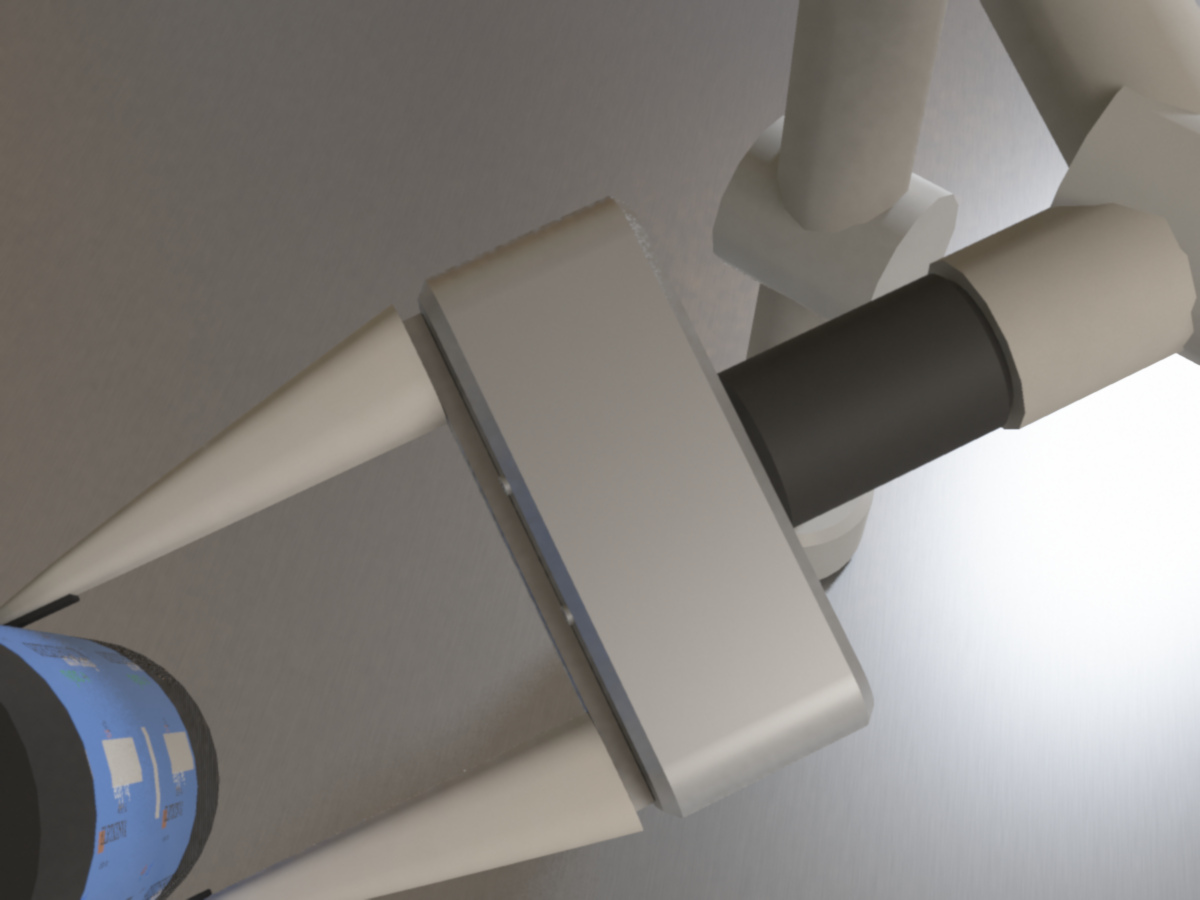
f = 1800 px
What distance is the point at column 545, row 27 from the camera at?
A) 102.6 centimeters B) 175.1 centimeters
A) 102.6 centimeters

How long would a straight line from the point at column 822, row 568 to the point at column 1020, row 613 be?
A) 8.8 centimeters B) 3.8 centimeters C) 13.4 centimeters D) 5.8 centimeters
A) 8.8 centimeters

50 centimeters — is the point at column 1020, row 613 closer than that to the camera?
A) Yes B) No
B) No

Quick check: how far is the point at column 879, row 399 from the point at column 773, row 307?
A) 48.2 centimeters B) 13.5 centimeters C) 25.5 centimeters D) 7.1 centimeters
C) 25.5 centimeters

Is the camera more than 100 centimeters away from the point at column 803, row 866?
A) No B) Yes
A) No

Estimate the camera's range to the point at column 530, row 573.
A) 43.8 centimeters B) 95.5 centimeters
A) 43.8 centimeters

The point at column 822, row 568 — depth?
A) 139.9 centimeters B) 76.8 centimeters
B) 76.8 centimeters

